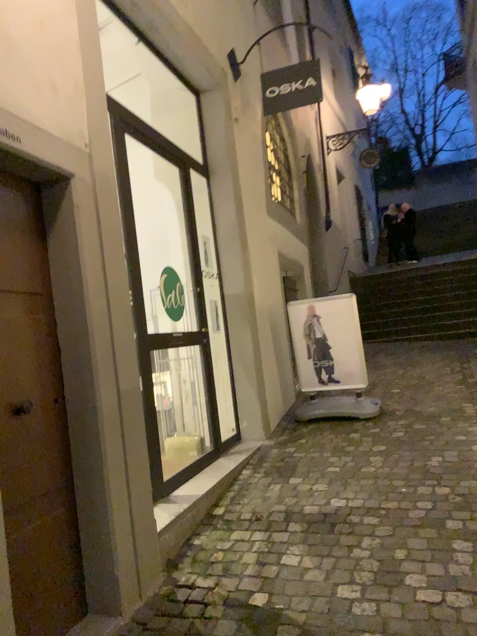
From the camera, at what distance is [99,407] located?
234 cm

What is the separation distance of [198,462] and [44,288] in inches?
84.7

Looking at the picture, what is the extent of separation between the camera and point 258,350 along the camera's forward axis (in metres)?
4.72

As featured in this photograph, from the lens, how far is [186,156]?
4129 millimetres

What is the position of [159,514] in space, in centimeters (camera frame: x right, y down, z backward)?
(-42, 109, -282)

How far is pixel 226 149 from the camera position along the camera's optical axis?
4.78m

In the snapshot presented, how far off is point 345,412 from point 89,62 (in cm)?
361

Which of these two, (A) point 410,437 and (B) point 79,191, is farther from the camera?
(A) point 410,437

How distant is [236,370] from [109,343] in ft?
7.19

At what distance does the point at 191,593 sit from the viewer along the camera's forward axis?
2371 millimetres

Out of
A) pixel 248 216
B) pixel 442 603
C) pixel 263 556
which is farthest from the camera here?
pixel 248 216

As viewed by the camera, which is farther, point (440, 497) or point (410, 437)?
point (410, 437)

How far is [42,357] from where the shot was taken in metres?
2.25

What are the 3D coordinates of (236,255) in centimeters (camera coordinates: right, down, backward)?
(-1, -50, -476)

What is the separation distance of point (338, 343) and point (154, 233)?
195cm

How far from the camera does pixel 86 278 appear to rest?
2.38 metres

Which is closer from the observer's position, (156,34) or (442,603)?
(442,603)

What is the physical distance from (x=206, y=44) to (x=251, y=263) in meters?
1.88

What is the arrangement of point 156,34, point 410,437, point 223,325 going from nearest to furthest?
point 156,34 < point 410,437 < point 223,325

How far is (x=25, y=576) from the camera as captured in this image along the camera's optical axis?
1.97 meters

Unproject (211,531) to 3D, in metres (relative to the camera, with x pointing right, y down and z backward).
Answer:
(-0.15, 1.23, -2.93)

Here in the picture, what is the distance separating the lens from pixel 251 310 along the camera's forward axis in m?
4.71

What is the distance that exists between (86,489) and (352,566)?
4.11ft
